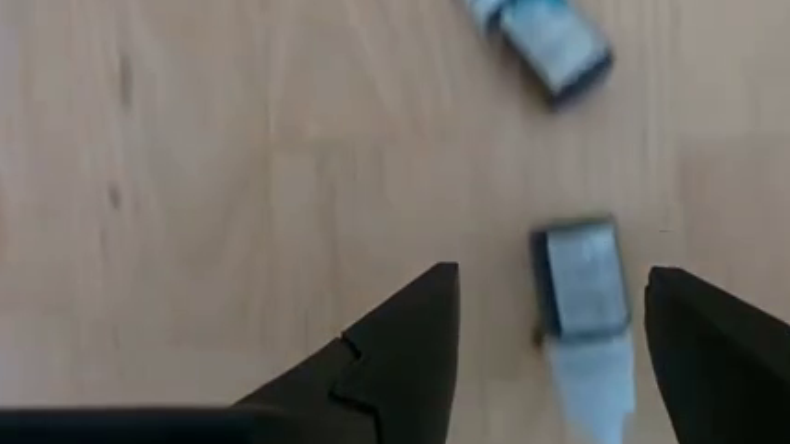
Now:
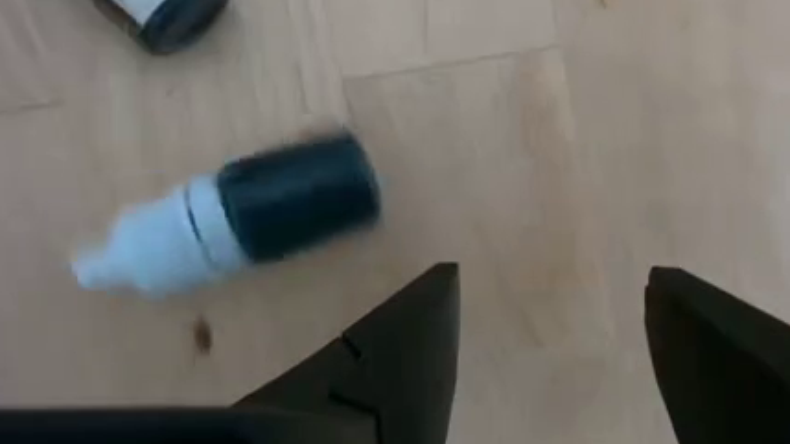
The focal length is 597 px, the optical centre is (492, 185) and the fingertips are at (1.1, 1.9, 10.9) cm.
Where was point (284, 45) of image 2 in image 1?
[638, 114]
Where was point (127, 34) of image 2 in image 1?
[538, 97]
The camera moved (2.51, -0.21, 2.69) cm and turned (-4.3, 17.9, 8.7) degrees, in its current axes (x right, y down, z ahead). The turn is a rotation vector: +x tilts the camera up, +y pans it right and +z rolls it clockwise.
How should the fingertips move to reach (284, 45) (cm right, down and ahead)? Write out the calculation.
Match in image 1: (638, 114)
Lens distortion: small
With the camera's turn undone = (638, 114) rotated by (4.3, -17.9, -8.7) degrees = (434, 63)
Parallax in x = 434 - 284 = 150 px
Pixels from centre = 434 - 492 = -58 px
Depth = (focal length × move right - pixels from centre × move ahead) / parallax = (597 × 2.51 - (-58) × 2.69) / 150 = (1498.47 - (-156.02)) / 150 = 1654.49 / 150 = 11.0 cm
Right of the camera = (x - centre x) × depth / focal length = (284 - 492) × 11.0 / 597 = -3.8 cm
Down from the camera = (y - centre y) × depth / focal length = (45 - 185) × 11.0 / 597 = -2.6 cm
Offset = (right, down, depth) - fingertips = (-3.8, -2.6, 11.0) - (1.1, 1.9, 10.9) = (-4.9, -4.5, 0.1) cm
If I closed now, would that point be between the fingertips? no
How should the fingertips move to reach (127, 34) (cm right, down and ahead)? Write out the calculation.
Match in image 1: (538, 97)
Lens distortion: small
With the camera's turn undone = (538, 97) rotated by (4.3, -17.9, -8.7) degrees = (330, 56)
Parallax in x = 330 - 127 = 203 px
Pixels from centre = 330 - 492 = -162 px
Depth = (focal length × move right - pixels from centre × move ahead) / parallax = (597 × 2.51 - (-162) × 2.69) / 203 = (1498.47 - (-435.78)) / 203 = 1934.25 / 203 = 9.5 cm
Right of the camera = (x - centre x) × depth / focal length = (127 - 492) × 9.5 / 597 = -5.8 cm
Down from the camera = (y - centre y) × depth / focal length = (34 - 185) × 9.5 / 597 = -2.4 cm
Offset = (right, down, depth) - fingertips = (-5.8, -2.4, 9.5) - (1.1, 1.9, 10.9) = (-6.9, -4.3, -1.4) cm
If I closed now, would that point be between the fingertips? no
